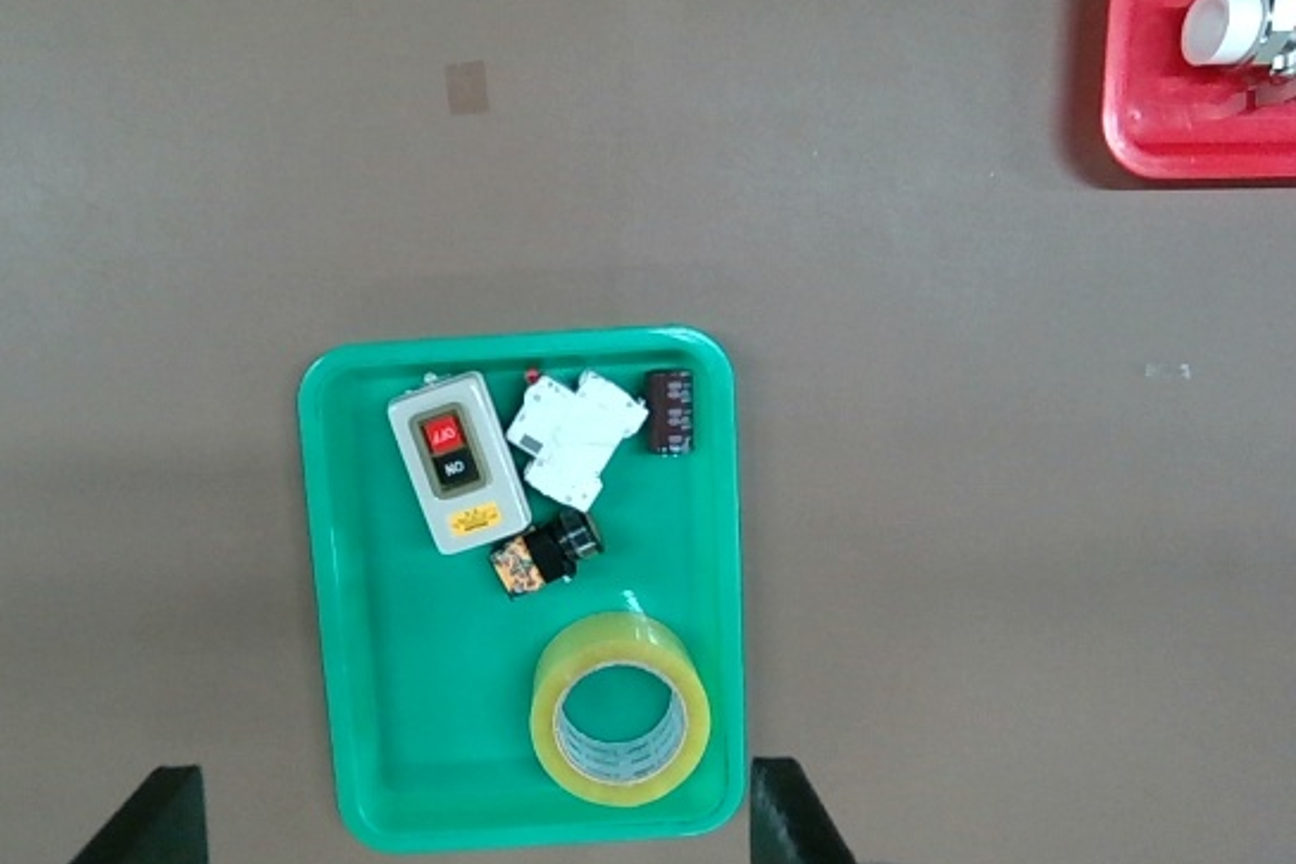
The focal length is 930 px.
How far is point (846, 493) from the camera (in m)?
0.59
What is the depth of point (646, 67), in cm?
55.4
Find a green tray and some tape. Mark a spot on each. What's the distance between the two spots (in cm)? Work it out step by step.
Green tray: at (430, 653), depth ≈ 60.9 cm
Tape: at (611, 772), depth ≈ 58.2 cm
Difference across the image ≈ 13.6 cm
Depth difference = 60.9 - 58.2 = 2.7 cm
Total distance = sqrt(difference across the image^2 + depth difference^2) = sqrt(13.6^2 + 2.7^2) = 13.9 cm
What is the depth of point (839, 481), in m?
0.59
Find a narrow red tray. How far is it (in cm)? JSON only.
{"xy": [1182, 122], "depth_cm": 55.9}
